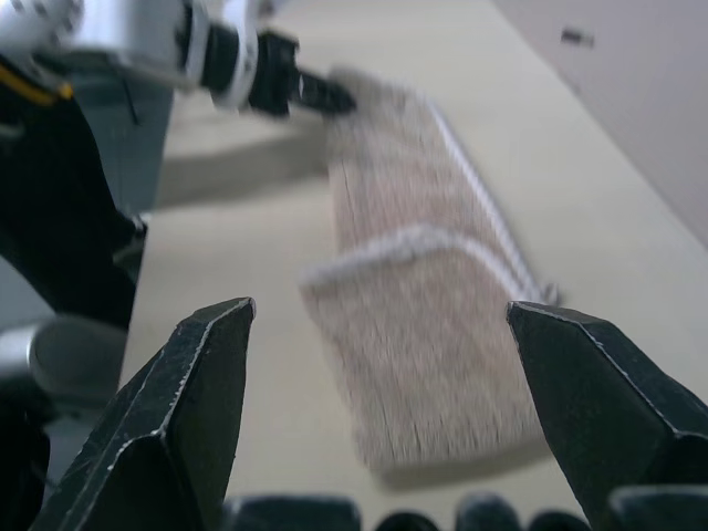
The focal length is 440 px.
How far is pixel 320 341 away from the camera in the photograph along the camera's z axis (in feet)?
0.834

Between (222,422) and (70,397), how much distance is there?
0.399 metres

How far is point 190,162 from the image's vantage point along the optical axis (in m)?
0.360

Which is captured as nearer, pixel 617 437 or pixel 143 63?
pixel 617 437

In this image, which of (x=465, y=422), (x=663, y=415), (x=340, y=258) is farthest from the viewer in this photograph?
(x=340, y=258)

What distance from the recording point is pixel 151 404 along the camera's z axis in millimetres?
61

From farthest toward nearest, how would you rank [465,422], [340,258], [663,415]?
[340,258]
[465,422]
[663,415]

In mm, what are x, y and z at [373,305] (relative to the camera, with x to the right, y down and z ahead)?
(14, 25, 268)

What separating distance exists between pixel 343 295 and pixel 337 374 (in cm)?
5.3

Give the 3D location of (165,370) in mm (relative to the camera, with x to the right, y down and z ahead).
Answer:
(-28, 16, 66)

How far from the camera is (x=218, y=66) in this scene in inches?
12.11

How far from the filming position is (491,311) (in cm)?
25.3

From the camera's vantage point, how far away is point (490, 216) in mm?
306

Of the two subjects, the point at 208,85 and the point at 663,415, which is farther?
the point at 208,85

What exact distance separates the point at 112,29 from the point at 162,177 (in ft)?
0.378

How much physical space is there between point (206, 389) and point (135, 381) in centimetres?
1.0

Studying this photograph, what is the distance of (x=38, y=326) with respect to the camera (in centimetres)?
37.6

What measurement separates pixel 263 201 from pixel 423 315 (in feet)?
0.493

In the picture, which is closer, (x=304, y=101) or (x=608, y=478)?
(x=608, y=478)

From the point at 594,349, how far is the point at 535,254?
0.758ft

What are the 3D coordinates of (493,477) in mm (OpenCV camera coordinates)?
(66, 98, 201)

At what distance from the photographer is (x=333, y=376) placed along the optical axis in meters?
0.240

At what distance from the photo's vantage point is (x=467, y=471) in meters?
0.204
